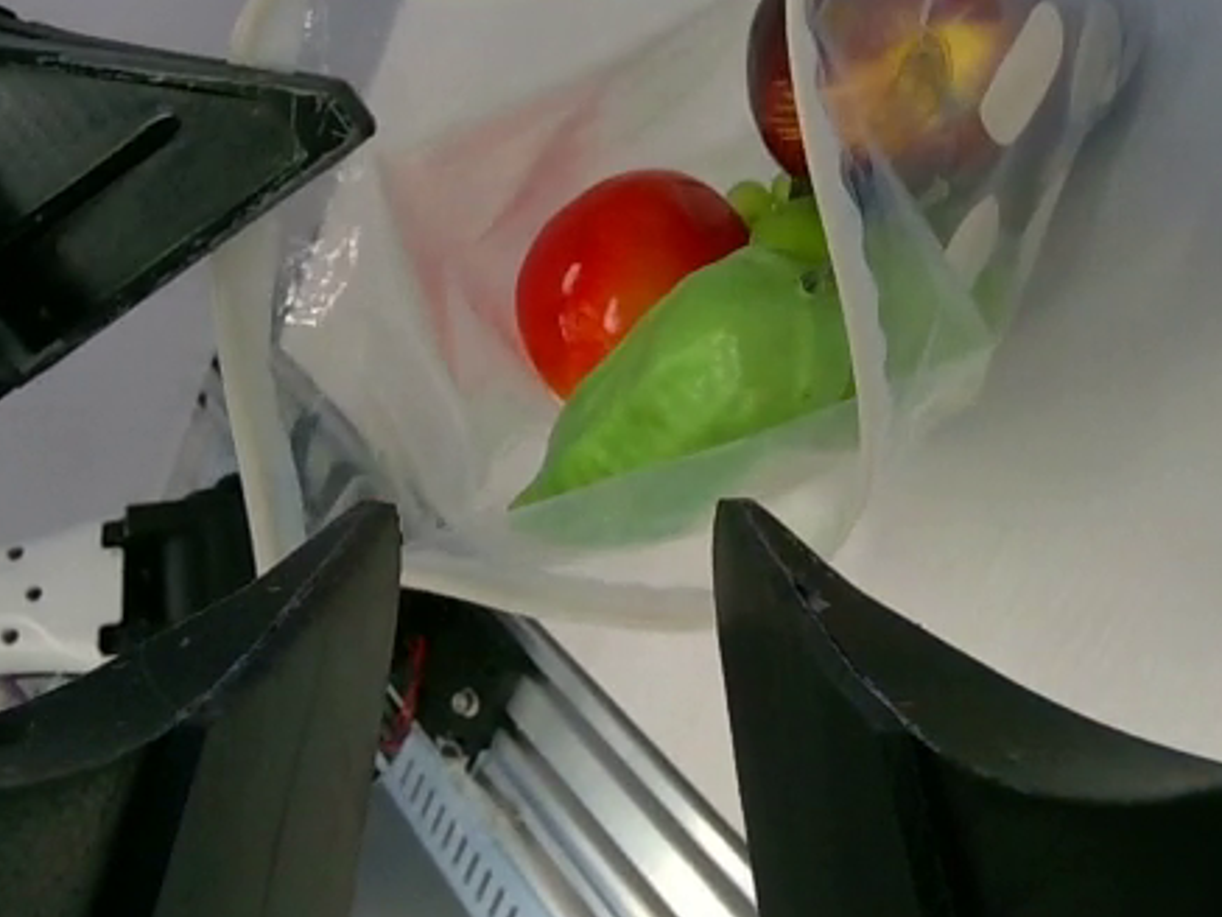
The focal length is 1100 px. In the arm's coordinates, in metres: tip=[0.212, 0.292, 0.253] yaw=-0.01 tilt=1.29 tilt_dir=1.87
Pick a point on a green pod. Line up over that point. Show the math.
Green pod: at (739, 353)
Where the gripper would land: (1177, 608)
Error right in the image ≈ -0.029 m
Error up in the image ≈ 0.048 m
Image right, in the arm's axes = (cos(yaw), sin(yaw)) = (cos(-0.01), sin(-0.01)) = (1.000, -0.010)
Image up, in the arm's axes = (-sin(yaw), cos(yaw)) = (0.010, 1.000)
Move = error right * image right + error up * image up = -0.029 * (1.000, -0.010) + 0.048 * (0.010, 1.000) = (-0.029, 0.048) m
Goal = tip + move = (0.212, 0.292) + (-0.029, 0.048) = (0.183, 0.340) m
Length of the move = sqrt((-0.029)^2 + 0.048^2) = 0.056 m
Lined up before moving (within 0.02 m)? 0.056 >= 0.02, so no
